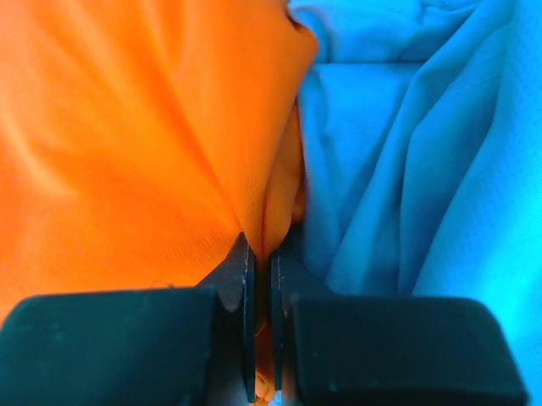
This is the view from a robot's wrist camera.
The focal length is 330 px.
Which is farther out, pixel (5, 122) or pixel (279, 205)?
pixel (5, 122)

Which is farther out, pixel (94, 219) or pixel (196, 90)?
pixel (94, 219)

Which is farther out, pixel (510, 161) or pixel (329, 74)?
pixel (329, 74)

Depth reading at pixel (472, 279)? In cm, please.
9.4

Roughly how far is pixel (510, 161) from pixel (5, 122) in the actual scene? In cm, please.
20.7

